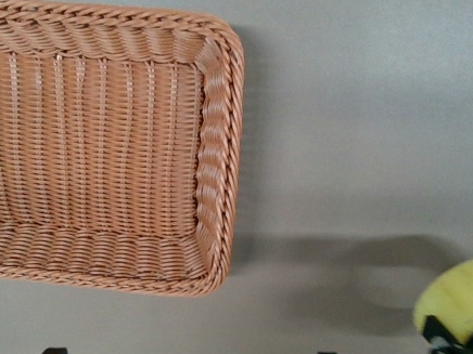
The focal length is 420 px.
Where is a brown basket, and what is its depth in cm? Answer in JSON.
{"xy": [55, 141], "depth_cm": 41.6}
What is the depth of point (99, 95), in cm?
39.9
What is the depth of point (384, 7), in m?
0.37
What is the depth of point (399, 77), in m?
0.39
